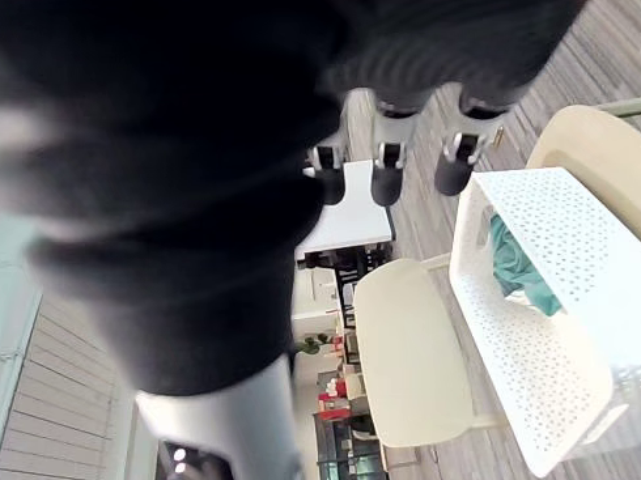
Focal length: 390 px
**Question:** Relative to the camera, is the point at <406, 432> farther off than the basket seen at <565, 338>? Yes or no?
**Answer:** Yes

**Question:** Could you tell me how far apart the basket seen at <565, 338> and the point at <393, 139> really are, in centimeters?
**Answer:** Approx. 61.7 cm

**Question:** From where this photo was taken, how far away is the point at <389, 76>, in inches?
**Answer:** Approx. 2.7 in

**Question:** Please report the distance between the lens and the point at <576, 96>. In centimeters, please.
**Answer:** Approx. 109.8 cm

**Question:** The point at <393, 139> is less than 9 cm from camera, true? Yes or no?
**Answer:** No

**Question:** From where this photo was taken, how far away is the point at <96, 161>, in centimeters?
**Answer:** Approx. 4.6 cm

